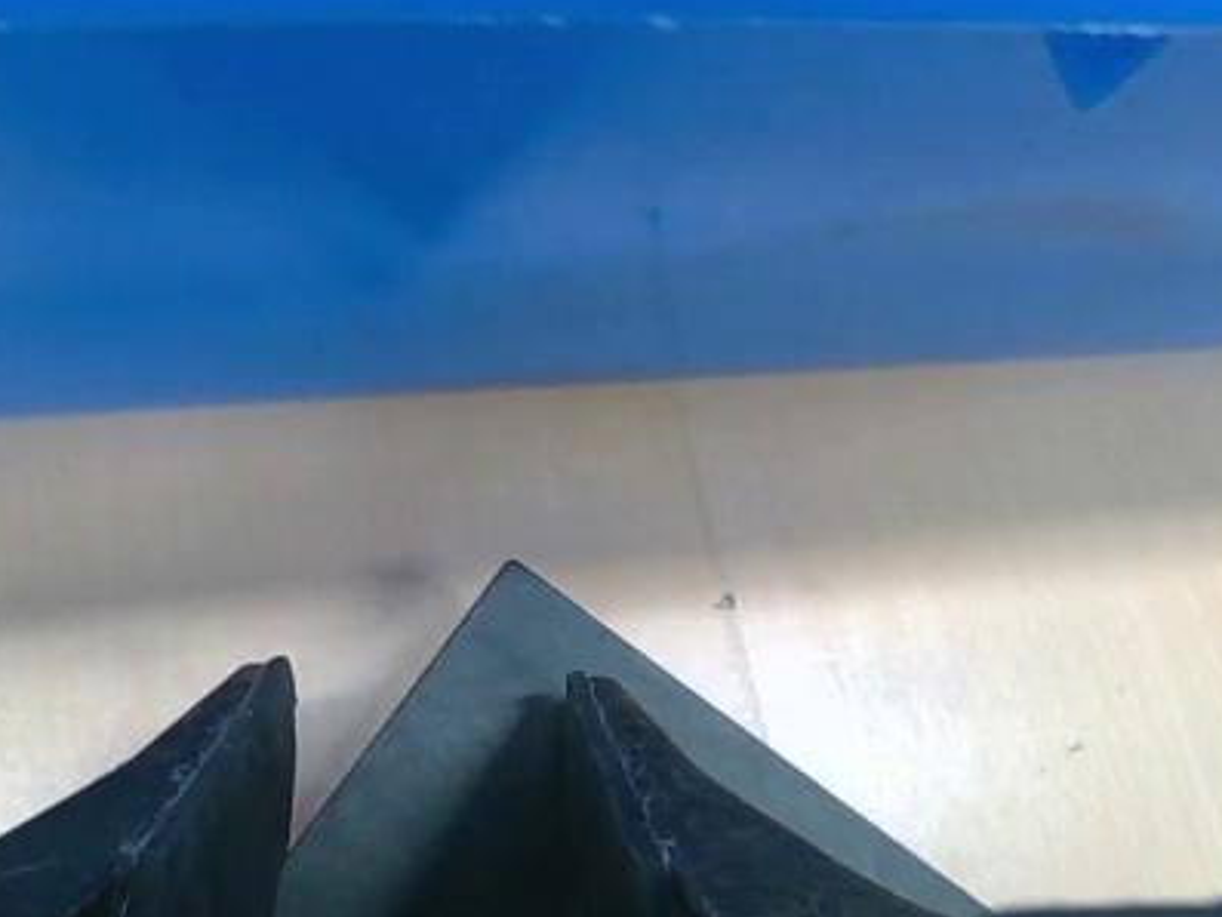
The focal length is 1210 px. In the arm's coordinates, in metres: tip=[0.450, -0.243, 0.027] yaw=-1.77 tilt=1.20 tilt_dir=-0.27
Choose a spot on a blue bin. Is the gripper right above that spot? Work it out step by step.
Blue bin: at (414, 180)
Where the gripper would land: (435, 699)
Gap right in the picture ≈ -0.010 m
Gap up in the picture ≈ 0.038 m
Picture right, in the arm's axes = (cos(yaw), sin(yaw)) = (cos(-1.77), sin(-1.77)) = (-0.198, -0.980)
Picture up, in the arm's axes = (-sin(yaw), cos(yaw)) = (0.980, -0.198)
Move = gap right × picture right + gap up × picture up = -0.010 × (-0.198, -0.980) + 0.038 × (0.980, -0.198) = (0.039, 0.002) m
New position = tip + move = (0.450, -0.243) + (0.039, 0.002) = (0.489, -0.241) m
Length of the move = √(0.039² + 0.002²) = 0.039 m
Lined up (within 0.02 m)? 0.039 ≥ 0.02, so no
